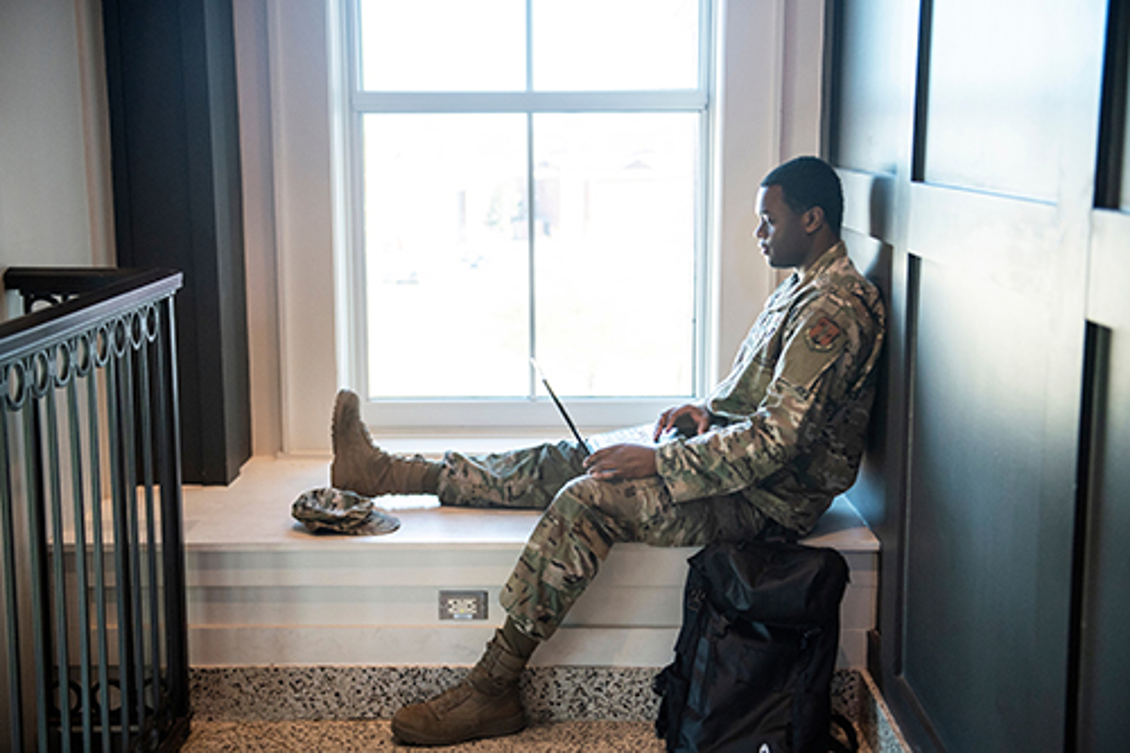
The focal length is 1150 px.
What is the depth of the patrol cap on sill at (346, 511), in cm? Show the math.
Endpoints: (291, 513), (399, 519)
Real size ≈ 25.9 cm
Size in pixels = √((399 - 291)² + (519 - 513)²) = 108 px
Distance = focal length × real size / size in pixels = 1150 × 25.9 / 108 = 275.8 cm
